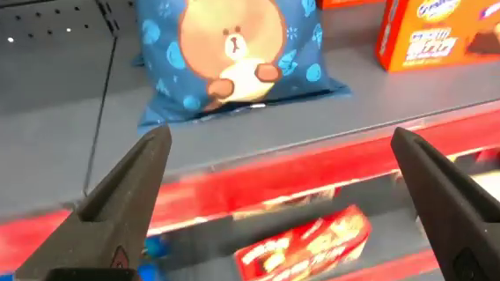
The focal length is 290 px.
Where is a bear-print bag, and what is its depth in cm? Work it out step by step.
Location: (231, 37)
Opposite edges: (143, 57), (320, 50)
Size in pixels = √((320 - 143)² + (57 - 50)²) = 177 px
True size ≈ 15.6 cm
Depth = focal length × true size / size in pixels = 290 × 15.6 / 177 = 25.6 cm
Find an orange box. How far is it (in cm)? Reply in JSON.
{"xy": [452, 25], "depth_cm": 28.3}
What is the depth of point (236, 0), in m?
0.23
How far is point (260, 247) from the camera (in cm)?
49.9
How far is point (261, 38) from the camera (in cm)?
23.8
